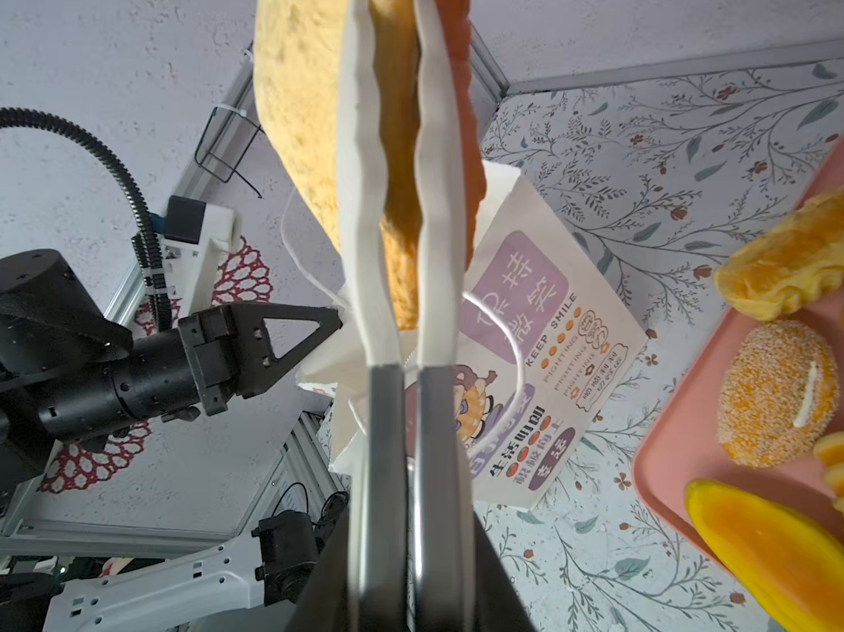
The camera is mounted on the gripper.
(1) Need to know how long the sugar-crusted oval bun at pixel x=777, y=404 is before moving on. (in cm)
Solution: 10.8 cm
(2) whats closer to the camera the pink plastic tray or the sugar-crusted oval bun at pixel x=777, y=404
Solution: The sugar-crusted oval bun
